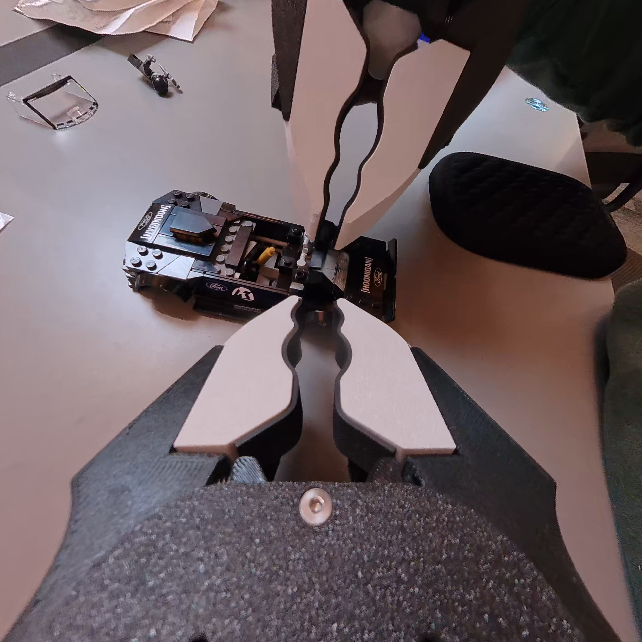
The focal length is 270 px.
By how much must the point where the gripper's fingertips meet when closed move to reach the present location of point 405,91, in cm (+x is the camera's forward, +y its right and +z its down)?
(-3.3, 3.6, -8.5)

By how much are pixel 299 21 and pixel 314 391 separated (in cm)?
16.7

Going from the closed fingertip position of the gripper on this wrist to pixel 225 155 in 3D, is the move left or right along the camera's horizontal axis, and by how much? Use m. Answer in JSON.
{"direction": "left", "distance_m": 0.083}

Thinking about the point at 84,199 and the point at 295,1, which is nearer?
the point at 295,1

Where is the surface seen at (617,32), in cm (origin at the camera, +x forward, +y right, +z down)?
(15.9, 17.5, -17.0)

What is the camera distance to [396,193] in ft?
0.43

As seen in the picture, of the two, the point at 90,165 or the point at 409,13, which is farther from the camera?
the point at 90,165

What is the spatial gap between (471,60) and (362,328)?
11.1 cm

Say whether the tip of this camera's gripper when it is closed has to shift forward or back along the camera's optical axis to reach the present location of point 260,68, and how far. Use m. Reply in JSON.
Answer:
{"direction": "forward", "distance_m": 0.173}

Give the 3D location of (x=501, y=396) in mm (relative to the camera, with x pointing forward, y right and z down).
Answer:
(179, 120, 50)

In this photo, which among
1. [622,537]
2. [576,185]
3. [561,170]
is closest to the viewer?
[622,537]

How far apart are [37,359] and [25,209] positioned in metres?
0.11

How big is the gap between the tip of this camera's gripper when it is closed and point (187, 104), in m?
0.27

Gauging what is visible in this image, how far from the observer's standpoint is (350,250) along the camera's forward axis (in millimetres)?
177

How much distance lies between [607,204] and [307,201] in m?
1.31

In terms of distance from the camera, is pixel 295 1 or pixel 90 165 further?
pixel 90 165

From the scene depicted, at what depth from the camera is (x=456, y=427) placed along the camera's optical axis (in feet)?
0.22

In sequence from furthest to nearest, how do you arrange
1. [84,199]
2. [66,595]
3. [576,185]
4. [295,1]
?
1. [576,185]
2. [84,199]
3. [295,1]
4. [66,595]

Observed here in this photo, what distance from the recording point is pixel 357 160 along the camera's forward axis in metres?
0.27

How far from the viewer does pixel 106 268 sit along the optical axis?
0.17 m

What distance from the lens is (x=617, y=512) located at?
154 mm

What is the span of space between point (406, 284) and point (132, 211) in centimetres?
21.0

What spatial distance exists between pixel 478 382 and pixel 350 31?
0.20m

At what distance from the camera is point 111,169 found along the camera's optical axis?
8.28 inches

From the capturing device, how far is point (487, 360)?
190mm

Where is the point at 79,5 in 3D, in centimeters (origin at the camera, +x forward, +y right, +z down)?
(27.8, -25.0, -32.6)

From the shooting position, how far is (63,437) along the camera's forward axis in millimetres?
130
